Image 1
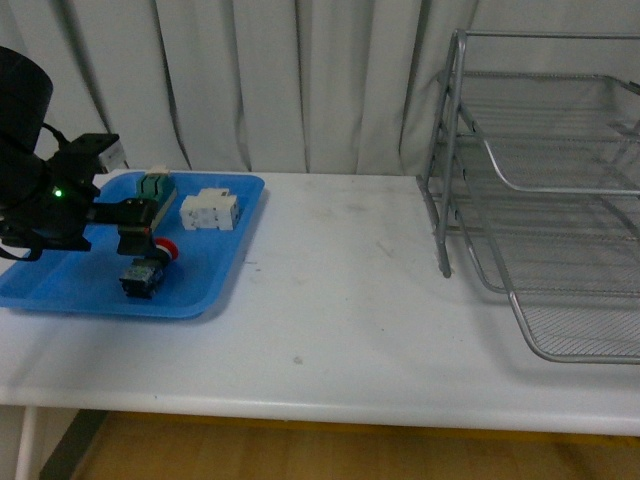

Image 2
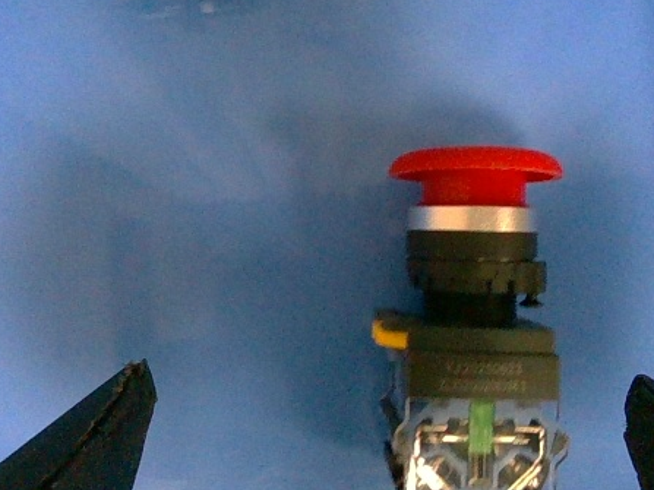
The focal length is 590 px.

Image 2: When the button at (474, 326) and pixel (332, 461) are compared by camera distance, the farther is pixel (332, 461).
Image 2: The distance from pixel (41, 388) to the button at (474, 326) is 11.4 cm.
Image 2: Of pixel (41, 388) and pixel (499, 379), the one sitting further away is pixel (41, 388).
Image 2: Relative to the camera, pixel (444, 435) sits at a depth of 11.7 cm.
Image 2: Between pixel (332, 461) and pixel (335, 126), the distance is 9.1 cm.
